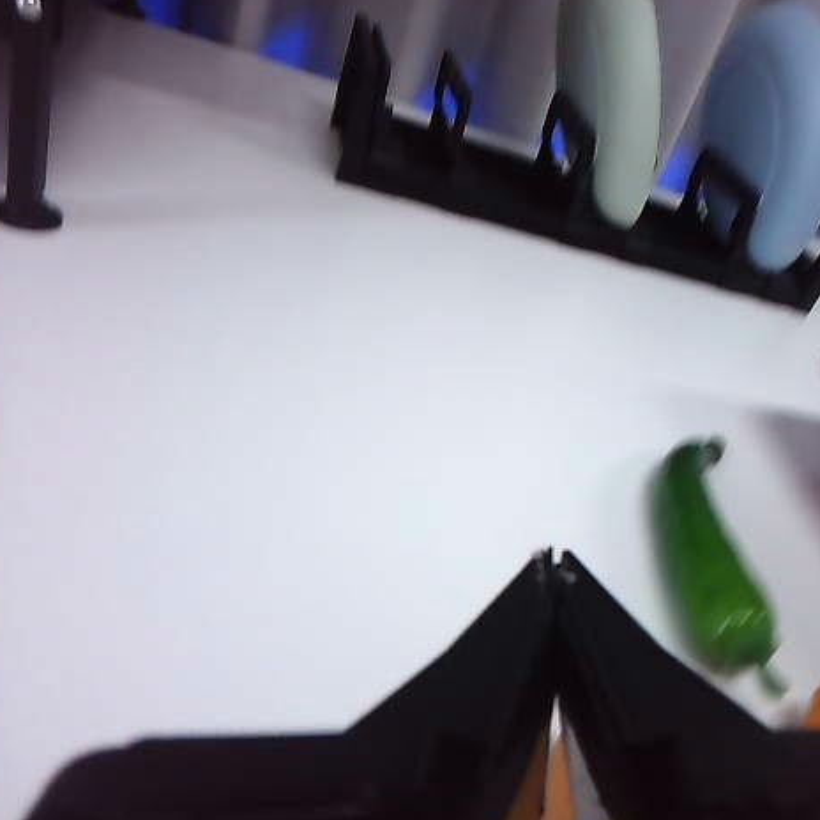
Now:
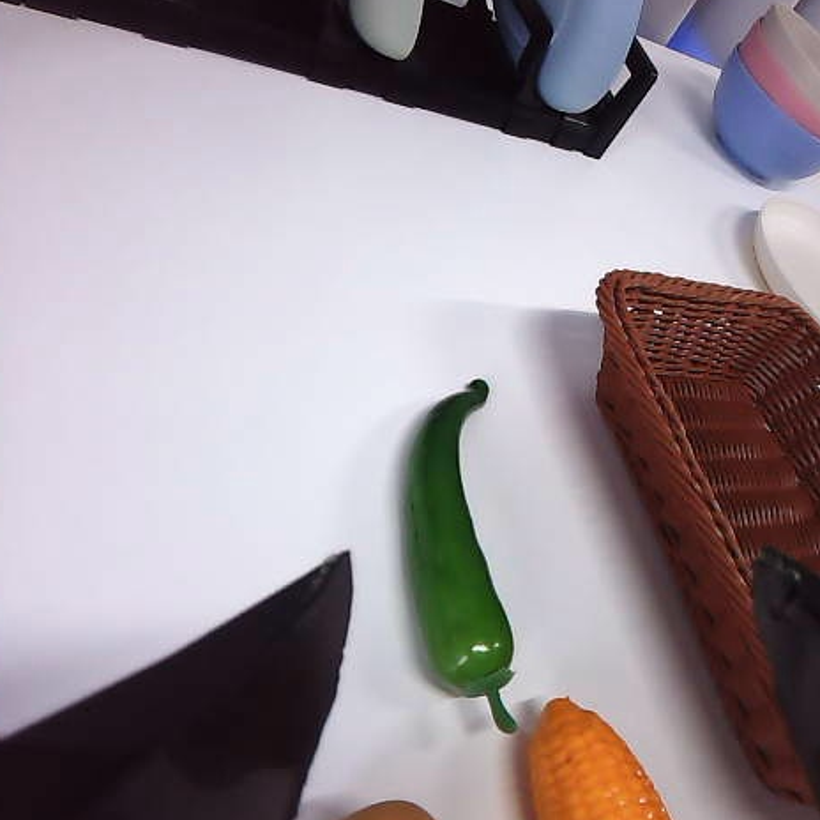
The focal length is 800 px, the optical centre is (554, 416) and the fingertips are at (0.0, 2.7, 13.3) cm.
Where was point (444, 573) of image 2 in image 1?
[698, 545]
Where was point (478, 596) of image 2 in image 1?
[733, 566]
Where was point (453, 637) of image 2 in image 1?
[711, 601]
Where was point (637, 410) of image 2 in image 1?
out of view
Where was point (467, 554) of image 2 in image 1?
[720, 538]
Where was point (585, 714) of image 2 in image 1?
out of view
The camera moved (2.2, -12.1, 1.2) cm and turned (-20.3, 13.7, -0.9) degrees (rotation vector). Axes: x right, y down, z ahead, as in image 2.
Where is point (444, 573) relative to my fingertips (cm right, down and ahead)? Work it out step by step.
Same point in image 1: (698, 545)
Lens distortion: small
Corrected for the turn = (698, 545) rotated by (20.3, -13.7, 0.9) degrees = (504, 258)
Parallax in y = 258 - 573 = -315 px
Pixels from centre = 258 - 416 = -158 px
Depth = (focal length · move down - pixels from centre · move ahead) / parallax = (800 · (-12.1) - (-158) · 1.2) / (-315) = (-9680 - (-189.6)) / (-315) = -9490.4 / (-315) = 30.1 cm
Right of the camera = (x - centre x) · depth / focal length = (444 - 554) · 30.1 / 800 = -4.1 cm
Down from the camera = (y - centre y) · depth / focal length = (573 - 416) · 30.1 / 800 = 5.9 cm
Offset = (right, down, depth) - fingertips = (-4.1, 5.9, 30.1) - (0.0, 2.7, 13.3) = (-4.1, 3.2, 16.8) cm
Between the fingers? no
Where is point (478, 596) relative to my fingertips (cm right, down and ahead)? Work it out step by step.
Same point in image 1: (733, 566)
Lens distortion: small
Corrected for the turn = (733, 566) rotated by (20.3, -13.7, 0.9) degrees = (537, 279)
Parallax in y = 279 - 596 = -317 px
Pixels from centre = 279 - 416 = -137 px
Depth = (focal length · move down - pixels from centre · move ahead) / parallax = (800 · (-12.1) - (-137) · 1.2) / (-317) = (-9680 - (-164.4)) / (-317) = -9515.6 / (-317) = 30.0 cm
Right of the camera = (x - centre x) · depth / focal length = (478 - 554) · 30.0 / 800 = -2.9 cm
Down from the camera = (y - centre y) · depth / focal length = (596 - 416) · 30.0 / 800 = 6.8 cm
Offset = (right, down, depth) - fingertips = (-2.9, 6.8, 30.0) - (0.0, 2.7, 13.3) = (-2.9, 4.1, 16.7) cm
Between the fingers? no
